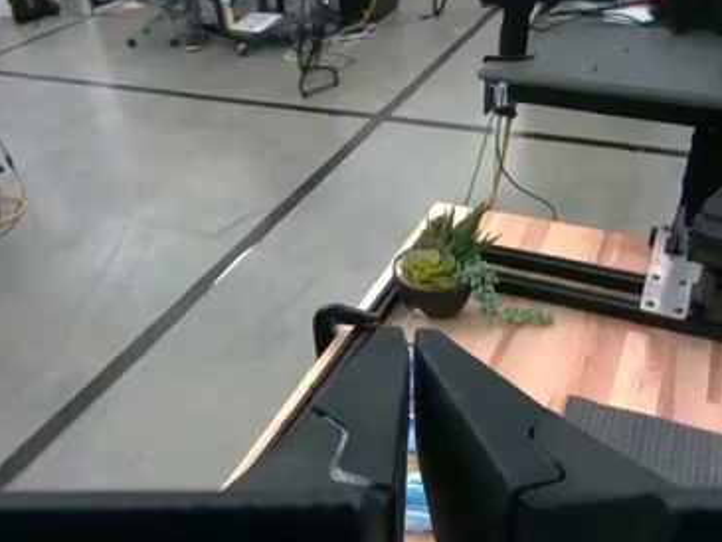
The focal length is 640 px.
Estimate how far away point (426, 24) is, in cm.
452.3
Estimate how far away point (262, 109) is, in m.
3.547
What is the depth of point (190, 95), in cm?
386.6
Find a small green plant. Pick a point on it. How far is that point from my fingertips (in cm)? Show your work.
Where the fingertips would meet: at (409, 355), depth ≈ 11.0 cm
Small green plant: at (430, 268), depth ≈ 76.5 cm
Forward = object depth − fingertip depth = 76.5 − 11.0 = 65.5 cm
Right of the fingertips ≈ 8.6 cm
Down from the fingertips ≈ 1.1 cm
Straight-line distance = √(forward² + right² + down²) = √(65.5² + 8.6² + 1.1²) = 66.1 cm
